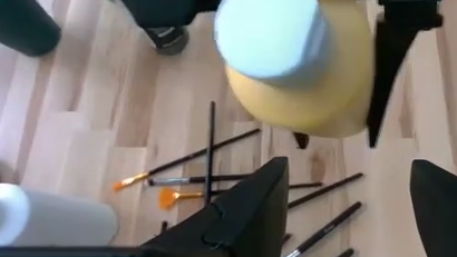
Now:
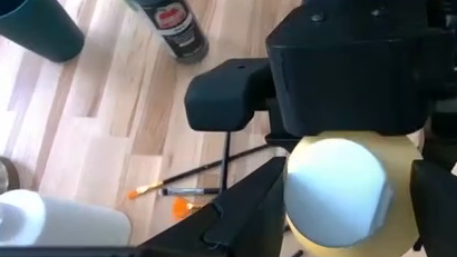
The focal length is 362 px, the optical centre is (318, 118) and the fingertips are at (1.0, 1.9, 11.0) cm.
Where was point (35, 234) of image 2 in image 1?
[18, 229]
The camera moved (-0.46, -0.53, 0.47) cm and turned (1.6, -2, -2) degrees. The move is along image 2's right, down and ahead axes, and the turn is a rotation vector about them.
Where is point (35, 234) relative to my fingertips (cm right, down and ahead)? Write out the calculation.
In image 1: (18, 229)
Lens distortion: small
Without the rotation = (18, 229) rotated by (-1.6, 2, 2) degrees = (33, 227)
Parallax in y = 227 - 234 = -7 px, too small to triangulate
Depth by eye ≈ 25.8 cm
Right of the camera ≈ -20.5 cm
Down from the camera ≈ 8.4 cm
Offset = (right, down, depth) - fingertips = (-20.5, 8.4, 25.8) - (1.0, 1.9, 11.0) = (-21.5, 6.5, 14.8) cm
Between the fingers? no
